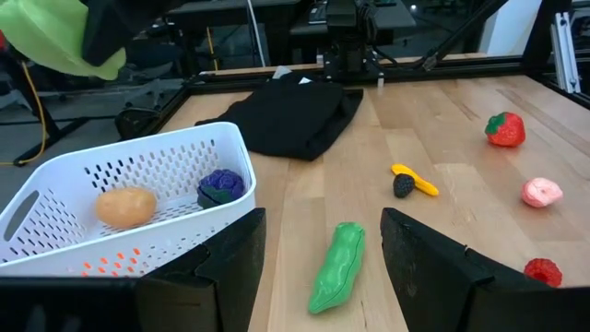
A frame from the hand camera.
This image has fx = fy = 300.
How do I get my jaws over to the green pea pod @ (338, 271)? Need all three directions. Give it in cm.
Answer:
2.1 centimeters right, then 9.7 centimeters down, then 9.3 centimeters forward
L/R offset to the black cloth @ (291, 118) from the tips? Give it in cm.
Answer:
2.1 centimeters left
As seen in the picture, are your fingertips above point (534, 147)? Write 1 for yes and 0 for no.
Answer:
0
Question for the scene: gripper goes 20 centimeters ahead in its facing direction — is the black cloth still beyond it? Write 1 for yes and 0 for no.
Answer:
1
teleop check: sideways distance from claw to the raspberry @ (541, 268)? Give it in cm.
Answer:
17.7 centimeters right
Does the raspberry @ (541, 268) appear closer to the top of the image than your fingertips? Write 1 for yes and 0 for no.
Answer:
0
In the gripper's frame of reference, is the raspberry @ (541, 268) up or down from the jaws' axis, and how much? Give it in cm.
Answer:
9.4 centimeters down
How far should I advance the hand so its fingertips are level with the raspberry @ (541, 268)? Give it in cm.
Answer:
about 9.2 centimeters
